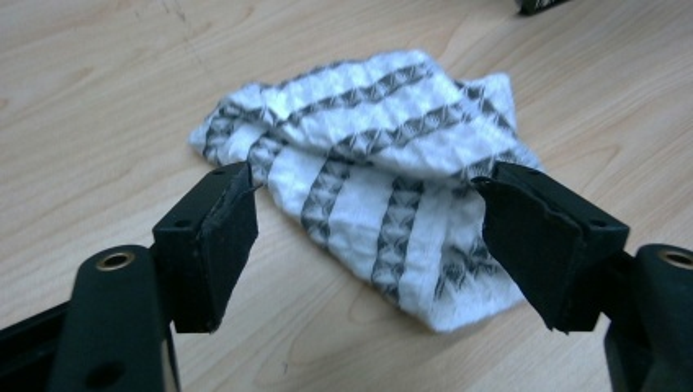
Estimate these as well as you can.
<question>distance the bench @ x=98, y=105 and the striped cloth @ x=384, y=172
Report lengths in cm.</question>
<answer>17.9</answer>
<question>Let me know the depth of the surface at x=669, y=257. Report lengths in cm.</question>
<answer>6.8</answer>
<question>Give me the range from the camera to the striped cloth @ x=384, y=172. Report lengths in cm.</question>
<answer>16.3</answer>
